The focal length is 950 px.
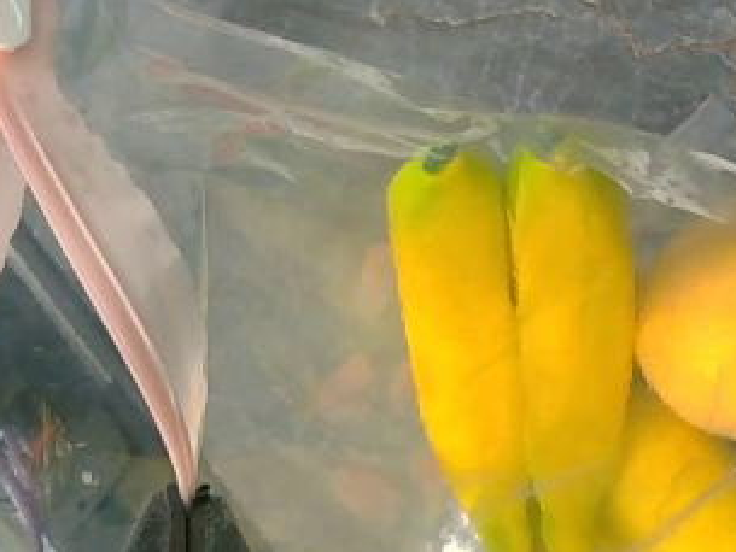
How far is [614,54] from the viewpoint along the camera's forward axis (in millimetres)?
424

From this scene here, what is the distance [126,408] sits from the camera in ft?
1.804

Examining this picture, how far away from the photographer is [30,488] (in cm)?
58.6

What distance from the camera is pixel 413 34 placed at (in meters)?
0.479

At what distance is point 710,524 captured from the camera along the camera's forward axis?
12.73 inches

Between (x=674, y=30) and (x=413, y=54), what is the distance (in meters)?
0.119

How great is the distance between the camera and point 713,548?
1.052 feet

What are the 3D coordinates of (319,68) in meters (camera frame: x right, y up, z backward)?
(-0.026, 0.105, -0.499)

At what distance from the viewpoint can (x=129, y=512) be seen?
537mm

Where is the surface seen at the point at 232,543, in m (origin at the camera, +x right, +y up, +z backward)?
(-0.017, -0.034, -0.116)

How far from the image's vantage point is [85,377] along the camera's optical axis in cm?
57.1

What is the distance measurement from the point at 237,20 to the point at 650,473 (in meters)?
0.344

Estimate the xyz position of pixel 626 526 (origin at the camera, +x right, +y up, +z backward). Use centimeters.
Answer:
(8.6, -8.5, -32.7)

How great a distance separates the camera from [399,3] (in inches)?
19.12
